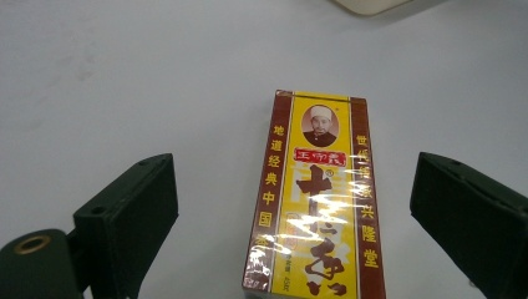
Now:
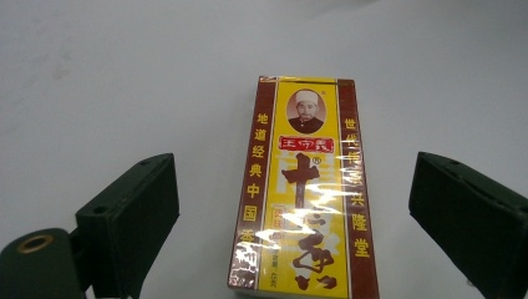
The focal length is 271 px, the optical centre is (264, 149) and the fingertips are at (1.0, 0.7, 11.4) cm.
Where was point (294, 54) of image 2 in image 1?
[308, 71]
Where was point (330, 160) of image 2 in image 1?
[342, 173]
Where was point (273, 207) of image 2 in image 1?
[287, 214]
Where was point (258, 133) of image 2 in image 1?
[274, 144]
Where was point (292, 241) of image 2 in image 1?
[305, 248]
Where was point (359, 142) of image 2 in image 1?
[369, 158]
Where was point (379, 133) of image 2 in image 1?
[387, 151]
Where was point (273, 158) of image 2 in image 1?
[288, 168]
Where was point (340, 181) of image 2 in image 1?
[351, 193]
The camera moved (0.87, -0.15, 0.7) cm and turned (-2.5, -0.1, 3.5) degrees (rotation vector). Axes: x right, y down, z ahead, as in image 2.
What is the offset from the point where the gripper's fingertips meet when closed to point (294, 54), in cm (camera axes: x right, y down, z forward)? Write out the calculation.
In image 1: (308, 71)
Lens distortion: small
With the camera's turn undone = (308, 71) rotated by (2.5, 0.1, -3.5) degrees = (304, 55)
Disparity in x = 304 - 294 = 10 px
Pixels from centre = 304 - 264 = 40 px
Depth = (focal length * move right - pixels from centre * move ahead) / disparity = (271 * 0.87 - 40 * 0.7) / 10 = (235.77 - 28) / 10 = 207.77 / 10 = 20.8 cm
Right of the camera = (x - centre x) * depth / focal length = (294 - 264) * 20.8 / 271 = 2.3 cm
Down from the camera = (y - centre y) * depth / focal length = (54 - 149) * 20.8 / 271 = -7.3 cm
From the fingertips = (right, down, depth) - fingertips = (2.3, -7.3, 20.8) - (1.0, 0.7, 11.4) = (1.3, -8.0, 9.4) cm
Between the fingers? no
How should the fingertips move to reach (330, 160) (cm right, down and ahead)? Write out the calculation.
In image 1: (342, 173)
Lens distortion: small
With the camera's turn undone = (342, 173) rotated by (2.5, 0.1, -3.5) degrees = (343, 156)
Disparity in x = 343 - 330 = 13 px
Pixels from centre = 343 - 264 = 79 px
Depth = (focal length * move right - pixels from centre * move ahead) / disparity = (271 * 0.87 - 79 * 0.7) / 13 = (235.77 - 55.3) / 13 = 180.47 / 13 = 13.9 cm
Right of the camera = (x - centre x) * depth / focal length = (330 - 264) * 13.9 / 271 = 3.4 cm
Down from the camera = (y - centre y) * depth / focal length = (160 - 149) * 13.9 / 271 = 0.6 cm
From the fingertips = (right, down, depth) - fingertips = (3.4, 0.6, 13.9) - (1.0, 0.7, 11.4) = (2.4, -0.1, 2.5) cm
Between the fingers? no
